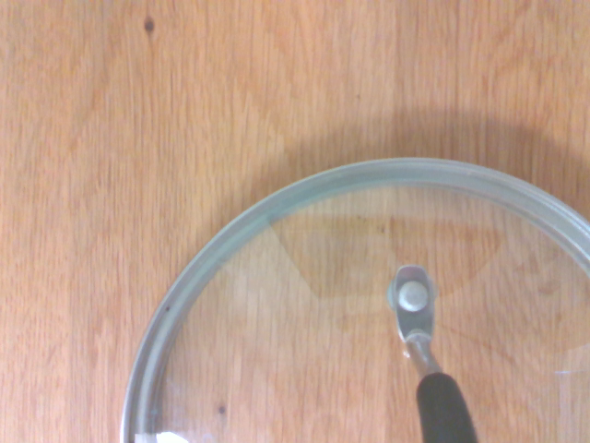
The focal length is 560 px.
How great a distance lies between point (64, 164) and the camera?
7.10 inches

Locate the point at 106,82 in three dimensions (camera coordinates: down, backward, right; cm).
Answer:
(-4.3, -18.0, -6.1)

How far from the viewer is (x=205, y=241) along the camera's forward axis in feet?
0.60

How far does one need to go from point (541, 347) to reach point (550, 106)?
78 millimetres

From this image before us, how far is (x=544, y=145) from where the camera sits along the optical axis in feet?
0.60

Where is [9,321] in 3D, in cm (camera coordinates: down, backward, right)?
(3.4, -18.1, -9.2)

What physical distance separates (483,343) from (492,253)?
30 millimetres

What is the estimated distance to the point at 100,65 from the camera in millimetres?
179

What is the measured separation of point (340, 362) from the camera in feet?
0.60

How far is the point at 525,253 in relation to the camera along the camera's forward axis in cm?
18.2

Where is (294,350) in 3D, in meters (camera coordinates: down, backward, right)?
(0.043, -0.181, -0.001)

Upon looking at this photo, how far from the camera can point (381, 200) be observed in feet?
0.59

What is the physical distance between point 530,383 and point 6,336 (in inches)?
6.72

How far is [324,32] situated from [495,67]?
0.186 ft

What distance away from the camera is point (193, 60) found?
18.0 centimetres

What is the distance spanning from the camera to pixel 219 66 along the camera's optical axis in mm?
181

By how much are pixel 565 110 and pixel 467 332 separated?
0.08 m
